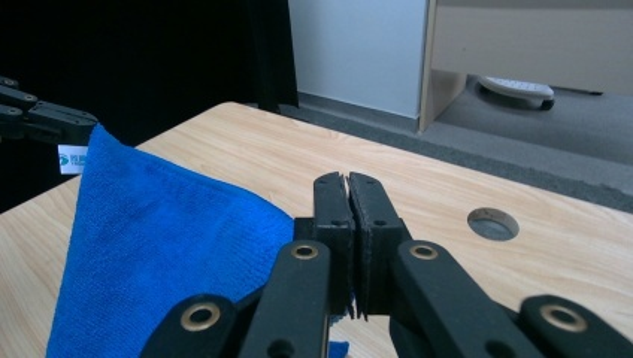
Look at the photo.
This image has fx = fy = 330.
The camera sees the surface at (x=597, y=148) at a depth of 53 in.
From the viewpoint of this photo, the surface at (x=348, y=285) is 3 in away.
The camera sees the surface at (x=363, y=208) at a depth of 3 in.
When the surface at (x=276, y=120) and the surface at (x=624, y=127) are compared by distance to the camera, the closer is the surface at (x=276, y=120).
The scene depth at the surface at (x=421, y=121) is 62 in.
The distance from the camera to the surface at (x=551, y=45) comes out to 45 in.
